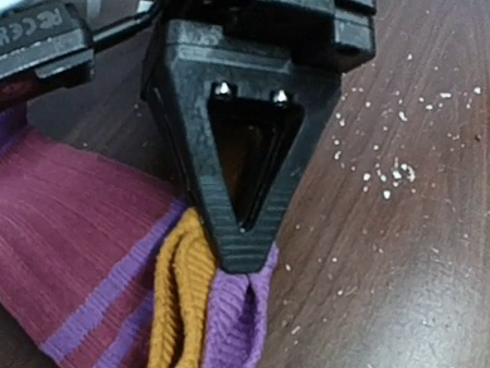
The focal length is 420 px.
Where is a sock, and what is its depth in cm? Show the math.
Location: (185, 262)
Edges: (154, 311), (204, 320)
Apparent span = sqrt((204 - 154)**2 + (320 - 311)**2) = 51 px
True span ~ 1.6 cm
Depth = focal length * true span / apparent span = 420 * 1.6 / 51 = 13.2 cm
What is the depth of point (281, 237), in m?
0.176
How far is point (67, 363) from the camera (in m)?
0.133
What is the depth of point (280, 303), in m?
0.159
